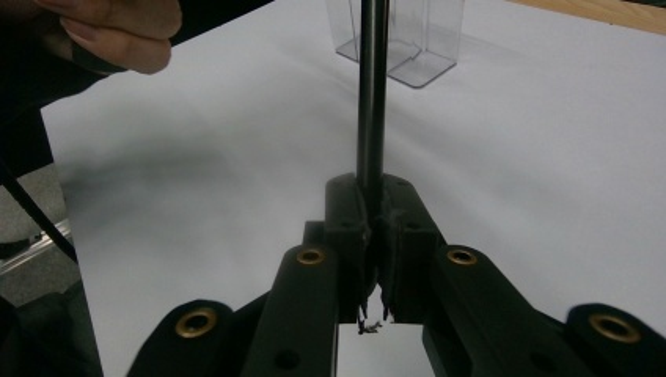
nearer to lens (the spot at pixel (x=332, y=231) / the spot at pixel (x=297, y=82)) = spot at pixel (x=332, y=231)
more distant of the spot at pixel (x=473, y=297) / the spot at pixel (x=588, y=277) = spot at pixel (x=588, y=277)
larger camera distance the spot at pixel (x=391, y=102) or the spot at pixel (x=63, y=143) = spot at pixel (x=63, y=143)
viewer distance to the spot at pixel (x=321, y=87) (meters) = 0.34
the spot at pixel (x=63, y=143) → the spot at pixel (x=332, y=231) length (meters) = 0.41
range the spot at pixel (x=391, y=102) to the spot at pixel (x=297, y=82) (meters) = 0.11
